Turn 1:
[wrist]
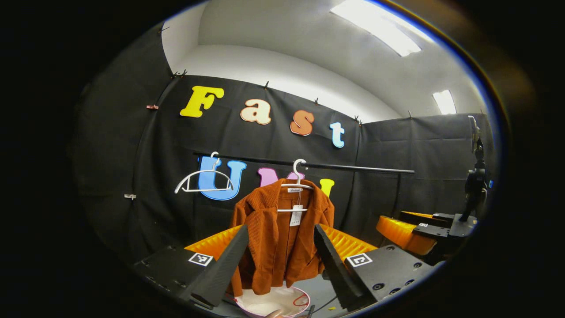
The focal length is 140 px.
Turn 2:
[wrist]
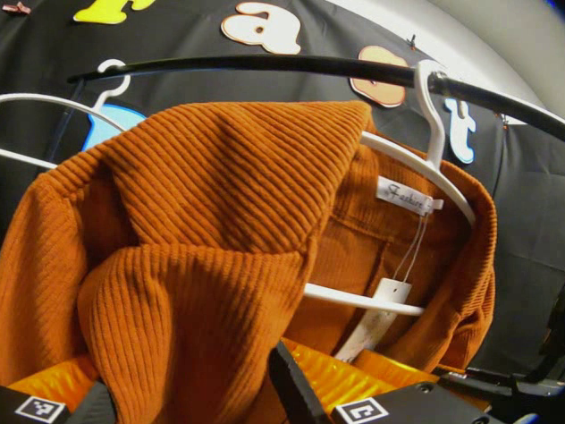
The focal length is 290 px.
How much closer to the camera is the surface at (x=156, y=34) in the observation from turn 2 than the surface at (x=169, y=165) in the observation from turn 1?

14.9 centimeters

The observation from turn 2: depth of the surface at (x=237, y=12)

Around 66.9 centimeters

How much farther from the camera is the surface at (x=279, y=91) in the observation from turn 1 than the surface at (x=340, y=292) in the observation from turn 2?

97.5 centimeters

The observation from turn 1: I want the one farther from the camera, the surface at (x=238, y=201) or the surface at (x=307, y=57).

The surface at (x=307, y=57)

